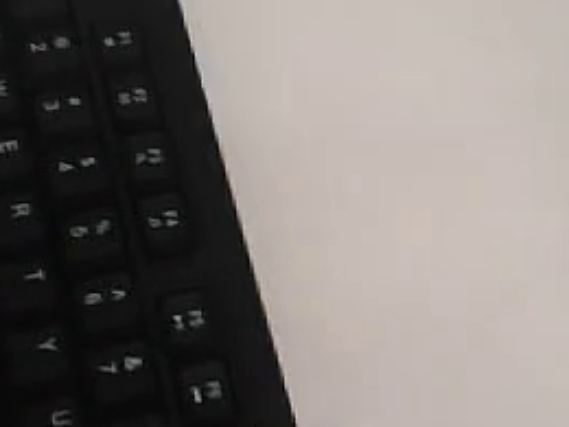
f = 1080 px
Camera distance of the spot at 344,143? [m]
0.322 meters.
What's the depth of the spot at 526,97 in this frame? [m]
0.335 meters.
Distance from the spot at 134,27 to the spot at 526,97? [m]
0.121 meters.
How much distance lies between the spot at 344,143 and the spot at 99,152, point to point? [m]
0.074 meters.
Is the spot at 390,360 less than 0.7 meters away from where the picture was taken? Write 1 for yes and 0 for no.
1
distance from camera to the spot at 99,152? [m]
0.291 meters.
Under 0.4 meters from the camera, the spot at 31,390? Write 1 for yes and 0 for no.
1
